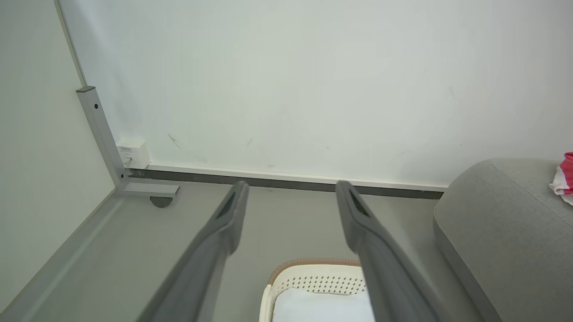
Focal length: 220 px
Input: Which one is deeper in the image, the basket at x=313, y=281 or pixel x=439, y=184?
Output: Pixel x=439, y=184.
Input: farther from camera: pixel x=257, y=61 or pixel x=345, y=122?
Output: Pixel x=345, y=122.
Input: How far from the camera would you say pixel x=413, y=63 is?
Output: 62.7 centimeters.
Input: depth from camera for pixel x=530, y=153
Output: 79.1 centimeters.
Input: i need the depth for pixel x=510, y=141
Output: 76.7 centimeters.
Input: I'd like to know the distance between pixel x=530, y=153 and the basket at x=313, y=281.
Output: 97.7 centimeters.
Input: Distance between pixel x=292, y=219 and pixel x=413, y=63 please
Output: 61.0 centimeters.
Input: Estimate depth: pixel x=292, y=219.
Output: 75.4 centimeters.
